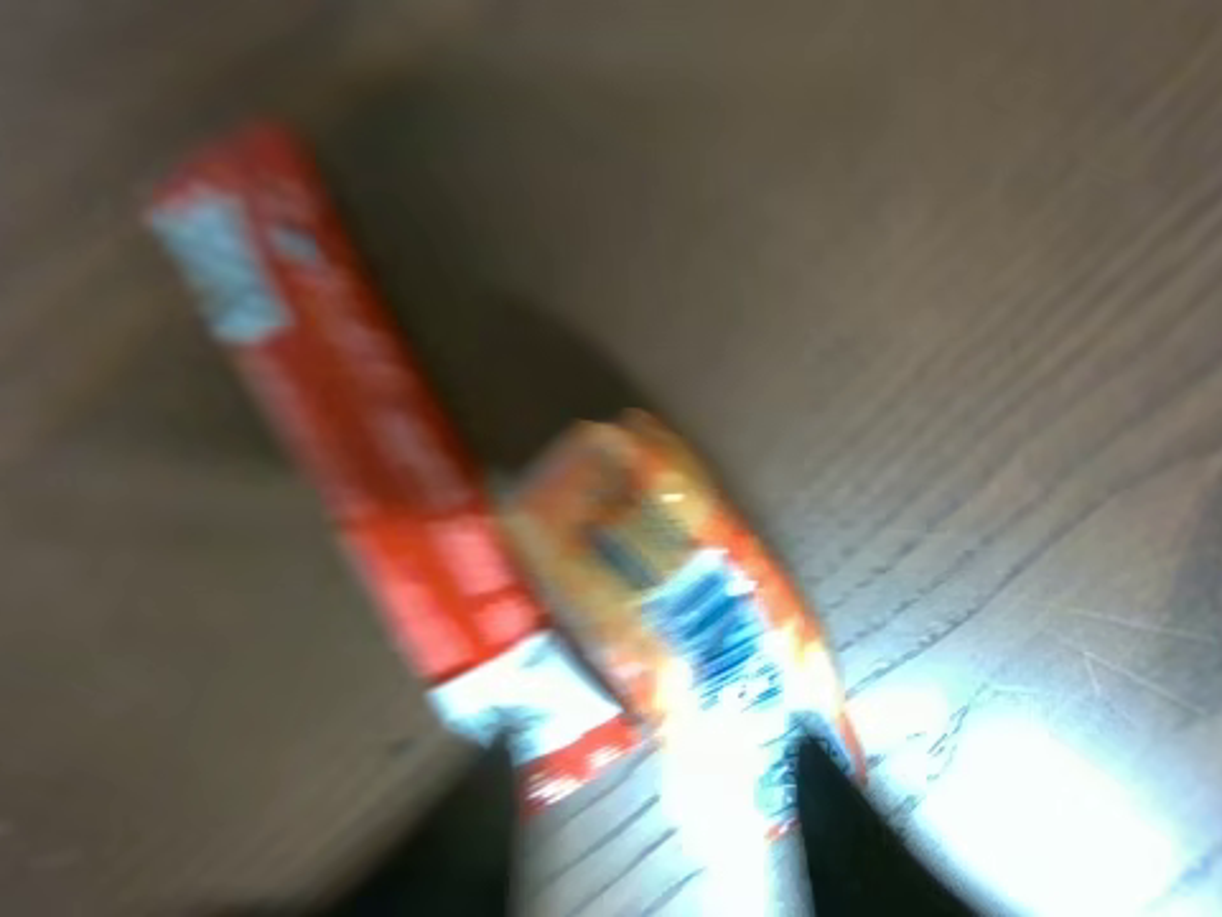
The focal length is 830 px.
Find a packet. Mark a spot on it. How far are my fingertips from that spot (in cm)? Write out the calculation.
Where the fingertips would meet: at (640, 751), depth ≈ 9.5 cm
Packet: at (243, 220), depth ≈ 17.1 cm
Forward = object depth - fingertip depth = 17.1 - 9.5 = 7.6 cm
Right of the fingertips ≈ -8.3 cm
Down from the fingertips ≈ -8.3 cm
Total distance = √(forward² + right² + down²) = √(7.6² + (-8.3)² + (-8.3)²) = 14.0 cm
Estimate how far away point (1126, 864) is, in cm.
18.4
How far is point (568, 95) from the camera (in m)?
0.18
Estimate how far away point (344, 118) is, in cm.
17.7
